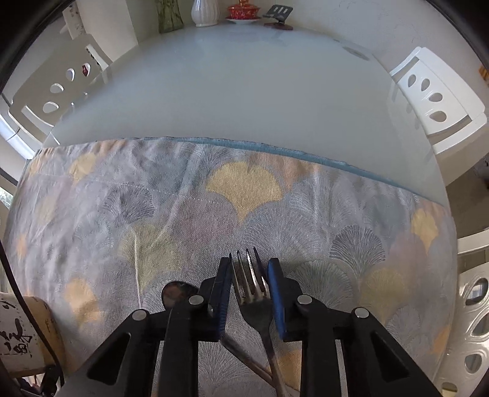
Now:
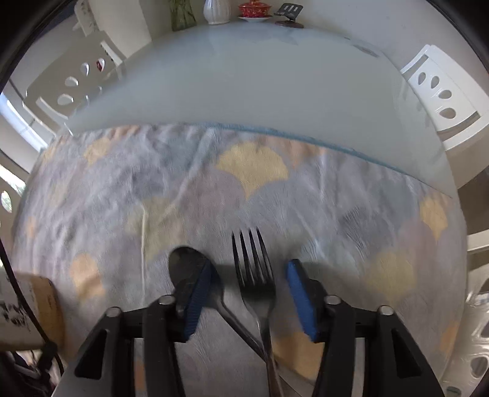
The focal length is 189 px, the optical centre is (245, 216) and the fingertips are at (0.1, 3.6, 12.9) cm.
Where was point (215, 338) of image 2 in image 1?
[216, 360]
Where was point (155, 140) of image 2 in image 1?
[141, 157]
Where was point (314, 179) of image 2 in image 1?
[308, 200]
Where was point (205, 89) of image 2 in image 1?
[192, 99]
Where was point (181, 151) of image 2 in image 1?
[169, 170]
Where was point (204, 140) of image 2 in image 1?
[193, 158]
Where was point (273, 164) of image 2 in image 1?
[265, 184]
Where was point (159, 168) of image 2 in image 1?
[147, 189]
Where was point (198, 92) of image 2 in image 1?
[186, 102]
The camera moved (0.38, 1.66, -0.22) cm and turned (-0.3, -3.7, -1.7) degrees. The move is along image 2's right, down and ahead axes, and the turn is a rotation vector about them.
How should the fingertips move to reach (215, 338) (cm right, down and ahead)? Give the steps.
In image 1: (216, 360)
Lens distortion: too large to triangulate
Depth by eye: about 10.7 cm
Right of the camera: about -2.1 cm
Down from the camera: about 8.3 cm
From the fingertips = (right, down, depth) - fingertips = (-2.1, 8.3, 10.7) - (0.1, 3.6, 12.9) = (-2.2, 4.7, -2.2) cm
Between the fingers? no
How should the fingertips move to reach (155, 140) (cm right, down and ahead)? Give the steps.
In image 1: (141, 157)
Lens distortion: too large to triangulate
Depth by eye: about 16.1 cm
Right of the camera: about -9.0 cm
Down from the camera: about -7.6 cm
From the fingertips = (right, down, depth) - fingertips = (-9.0, -7.6, 16.1) - (0.1, 3.6, 12.9) = (-9.1, -11.2, 3.2) cm
Between the fingers? no
